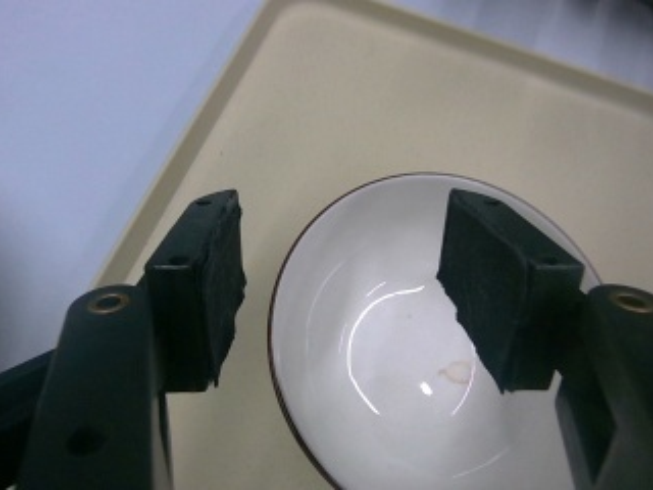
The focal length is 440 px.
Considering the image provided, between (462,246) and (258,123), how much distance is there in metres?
0.17

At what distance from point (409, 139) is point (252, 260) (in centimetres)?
10.9

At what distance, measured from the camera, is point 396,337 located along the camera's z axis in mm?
195

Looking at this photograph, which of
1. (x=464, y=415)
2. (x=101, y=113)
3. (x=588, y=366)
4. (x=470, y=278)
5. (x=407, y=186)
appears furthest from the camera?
(x=101, y=113)

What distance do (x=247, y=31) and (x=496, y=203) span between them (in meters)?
0.20

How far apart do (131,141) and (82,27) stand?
89 millimetres

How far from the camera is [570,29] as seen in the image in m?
0.29

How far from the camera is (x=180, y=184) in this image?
0.727ft

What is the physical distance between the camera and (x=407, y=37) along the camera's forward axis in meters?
0.27

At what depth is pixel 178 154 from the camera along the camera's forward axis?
8.57 inches

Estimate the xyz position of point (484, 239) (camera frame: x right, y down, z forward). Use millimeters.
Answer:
(33, -1, 93)

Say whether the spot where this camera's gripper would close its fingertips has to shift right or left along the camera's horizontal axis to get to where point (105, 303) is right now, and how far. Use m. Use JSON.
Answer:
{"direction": "left", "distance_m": 0.041}

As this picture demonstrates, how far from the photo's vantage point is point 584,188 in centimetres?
24.3

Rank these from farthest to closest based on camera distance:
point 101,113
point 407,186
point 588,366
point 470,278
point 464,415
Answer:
point 101,113
point 464,415
point 407,186
point 470,278
point 588,366

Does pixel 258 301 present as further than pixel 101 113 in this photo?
No

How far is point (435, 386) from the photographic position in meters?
0.19

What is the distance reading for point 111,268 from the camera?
19.4cm

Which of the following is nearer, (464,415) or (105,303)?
(105,303)

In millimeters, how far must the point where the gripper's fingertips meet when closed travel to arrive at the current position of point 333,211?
48

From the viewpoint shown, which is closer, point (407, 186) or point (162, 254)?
point (162, 254)

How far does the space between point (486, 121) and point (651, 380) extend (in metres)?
0.22

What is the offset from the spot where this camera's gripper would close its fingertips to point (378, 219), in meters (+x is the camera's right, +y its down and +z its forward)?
(0.018, -0.005, 0.061)

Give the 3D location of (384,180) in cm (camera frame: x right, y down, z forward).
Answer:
(2.1, -2.3, 15.9)

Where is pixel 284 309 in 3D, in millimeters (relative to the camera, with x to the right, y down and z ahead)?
(-14, 22, 148)

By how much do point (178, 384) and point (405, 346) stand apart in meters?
0.13

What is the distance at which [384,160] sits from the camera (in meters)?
0.24

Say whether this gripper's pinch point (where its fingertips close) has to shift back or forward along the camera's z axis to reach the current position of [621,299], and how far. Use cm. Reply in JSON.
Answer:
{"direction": "back", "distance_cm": 3.2}
